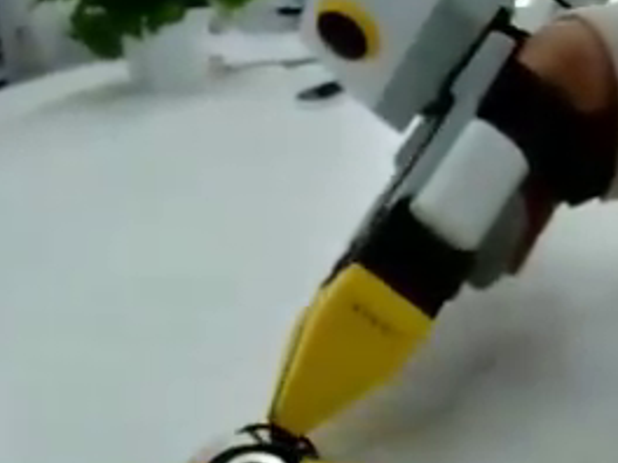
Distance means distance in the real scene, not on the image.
- Work out how far point <211, 398> is from point <399, 377>. Roughly is fine.
- The distance is about 3 inches.
- I need to know which of point <33, 316> and point <211, 398> is farther from the camera.
- Looks like point <33, 316>.
- Where along the depth axis is point <165, 71>, counting from the camera? Roughly is fine.
- Around 29 inches.
- I'd like the distance from the camera to point <591, 52>. Roughly is fine.
- Around 6 inches.
- Next, the distance between point <33, 316> and point <165, 71>. Roughly is fine.
- roughly 24 inches
- Give me the difference in range between point <8, 36> and point <399, 377>, the first being farther. Roughly is fine.
- The gap is 71 inches.
- how far away is point <387, 12> from the camera in this shot
Roughly is fine.
- Somewhere near 6 inches.
